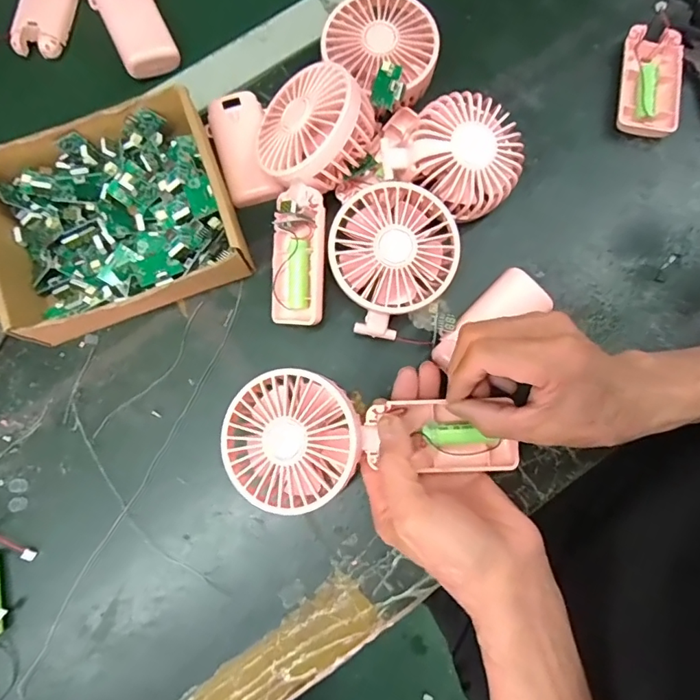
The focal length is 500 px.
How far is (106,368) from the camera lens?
0.37m

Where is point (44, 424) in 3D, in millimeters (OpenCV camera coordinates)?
(-221, 53, 366)

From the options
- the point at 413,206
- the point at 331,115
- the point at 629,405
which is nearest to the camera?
the point at 629,405

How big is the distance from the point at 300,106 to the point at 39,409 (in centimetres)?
28.8

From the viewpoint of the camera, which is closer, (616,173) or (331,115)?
(331,115)

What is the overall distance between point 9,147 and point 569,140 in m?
0.42

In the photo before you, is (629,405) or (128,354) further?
(128,354)

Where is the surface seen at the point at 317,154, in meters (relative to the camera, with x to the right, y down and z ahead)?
(-0.022, -0.131, 0.330)

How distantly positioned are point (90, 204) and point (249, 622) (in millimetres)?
320

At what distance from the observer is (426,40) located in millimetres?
368

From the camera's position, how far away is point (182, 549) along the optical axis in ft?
1.15

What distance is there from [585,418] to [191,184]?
310mm

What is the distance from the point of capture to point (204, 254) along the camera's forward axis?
14.49 inches

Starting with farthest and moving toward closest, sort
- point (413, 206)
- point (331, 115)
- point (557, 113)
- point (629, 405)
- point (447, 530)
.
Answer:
point (557, 113) > point (413, 206) > point (331, 115) > point (629, 405) > point (447, 530)

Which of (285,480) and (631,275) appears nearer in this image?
(285,480)

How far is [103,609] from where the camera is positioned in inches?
13.53

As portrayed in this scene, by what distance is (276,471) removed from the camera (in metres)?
0.32

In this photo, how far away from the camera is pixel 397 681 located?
0.93m

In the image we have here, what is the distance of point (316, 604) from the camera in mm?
343

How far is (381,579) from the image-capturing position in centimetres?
34.4

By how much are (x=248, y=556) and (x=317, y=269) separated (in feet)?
0.67

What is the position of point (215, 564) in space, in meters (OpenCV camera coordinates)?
(-0.092, 0.147, 0.350)

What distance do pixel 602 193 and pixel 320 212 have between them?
227mm
